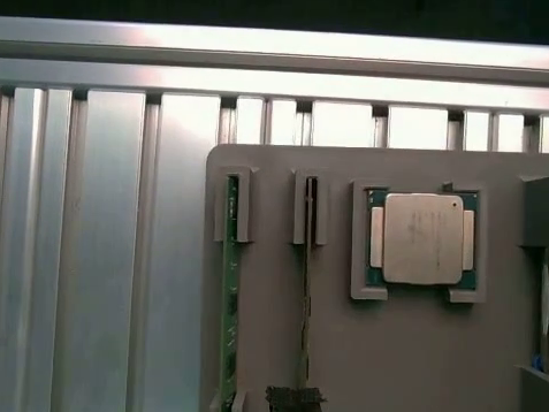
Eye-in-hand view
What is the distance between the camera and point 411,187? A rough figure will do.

I'd estimate 23 cm.

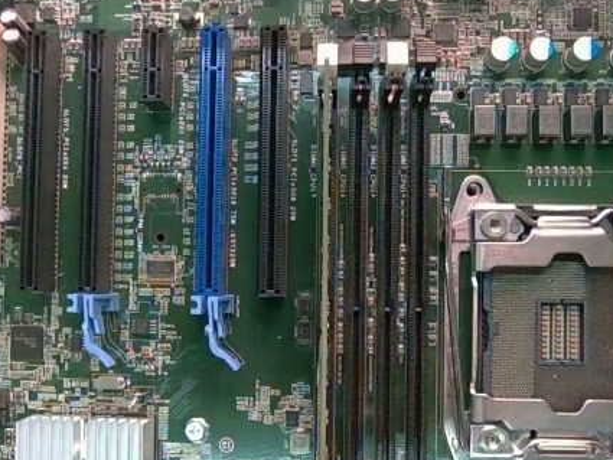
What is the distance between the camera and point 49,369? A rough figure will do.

I'd estimate 20 cm.

